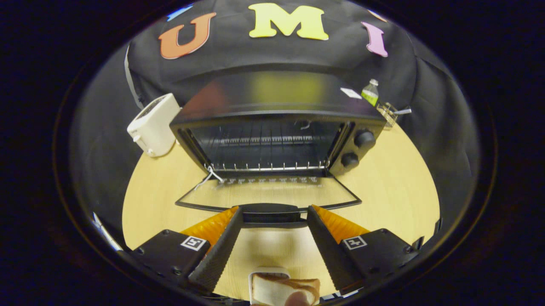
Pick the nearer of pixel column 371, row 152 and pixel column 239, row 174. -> pixel column 239, row 174
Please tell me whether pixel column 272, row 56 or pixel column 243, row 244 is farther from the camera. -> pixel column 272, row 56
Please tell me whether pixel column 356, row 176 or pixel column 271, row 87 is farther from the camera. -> pixel column 356, row 176
